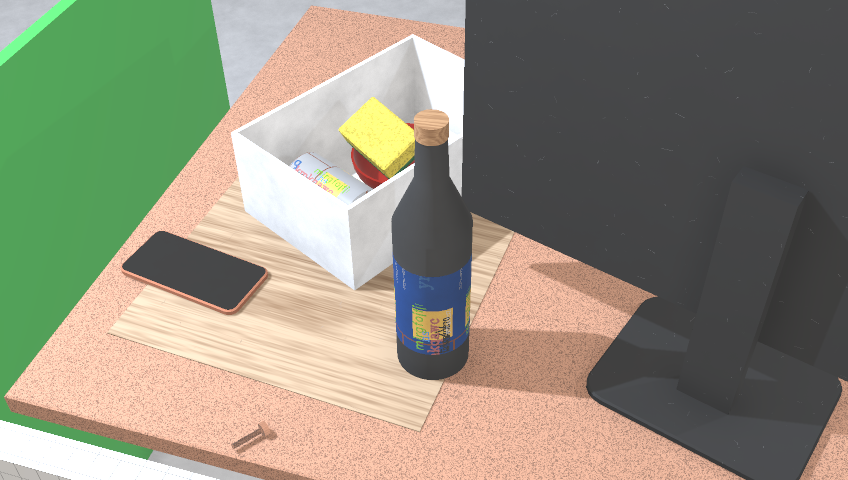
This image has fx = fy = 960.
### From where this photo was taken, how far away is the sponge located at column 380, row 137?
Roughly 115 centimetres

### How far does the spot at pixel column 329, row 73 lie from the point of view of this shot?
Roughly 142 centimetres

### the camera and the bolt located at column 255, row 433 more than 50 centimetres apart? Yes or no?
Yes

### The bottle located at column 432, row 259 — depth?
Roughly 87 centimetres

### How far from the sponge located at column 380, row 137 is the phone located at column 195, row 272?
Roughly 27 centimetres

